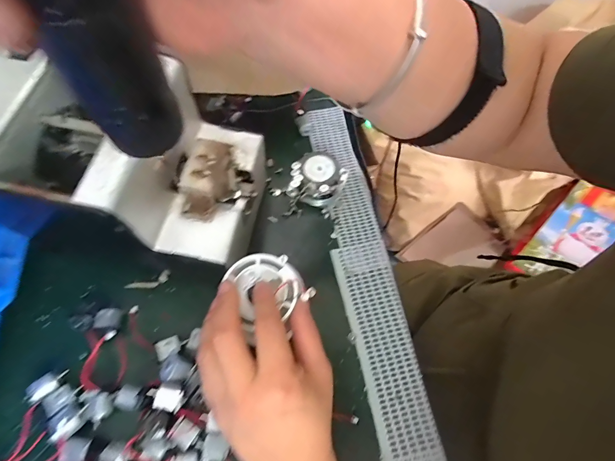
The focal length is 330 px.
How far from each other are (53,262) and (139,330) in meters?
0.107

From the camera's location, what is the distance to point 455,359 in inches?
12.89

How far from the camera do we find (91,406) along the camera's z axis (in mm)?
263

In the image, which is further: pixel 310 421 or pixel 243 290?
pixel 243 290

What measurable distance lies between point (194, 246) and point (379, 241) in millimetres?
181

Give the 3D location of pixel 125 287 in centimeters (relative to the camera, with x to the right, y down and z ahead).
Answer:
(-17.1, 5.4, 31.4)

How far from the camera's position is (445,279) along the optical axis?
0.423m

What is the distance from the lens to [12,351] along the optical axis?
28.6 cm

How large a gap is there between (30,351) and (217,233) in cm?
20.0

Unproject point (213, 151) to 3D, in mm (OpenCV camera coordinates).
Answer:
(-73, -61, 258)

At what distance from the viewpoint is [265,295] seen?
0.751 feet

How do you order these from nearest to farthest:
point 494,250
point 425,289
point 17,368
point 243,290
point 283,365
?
1. point 283,365
2. point 243,290
3. point 17,368
4. point 425,289
5. point 494,250

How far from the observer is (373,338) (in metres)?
0.307

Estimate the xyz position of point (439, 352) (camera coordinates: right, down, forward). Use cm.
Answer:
(13.4, 12.4, 33.9)

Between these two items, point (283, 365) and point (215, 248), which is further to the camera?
point (215, 248)

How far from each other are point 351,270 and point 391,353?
0.084m

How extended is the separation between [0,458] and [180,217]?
230 millimetres

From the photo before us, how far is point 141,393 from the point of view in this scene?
0.881ft

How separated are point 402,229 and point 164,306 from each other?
80.8 cm

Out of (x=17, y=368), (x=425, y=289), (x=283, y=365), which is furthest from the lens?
(x=425, y=289)

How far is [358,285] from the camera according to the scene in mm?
326

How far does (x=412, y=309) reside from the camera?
44.0 centimetres

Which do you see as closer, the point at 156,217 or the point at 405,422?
the point at 156,217
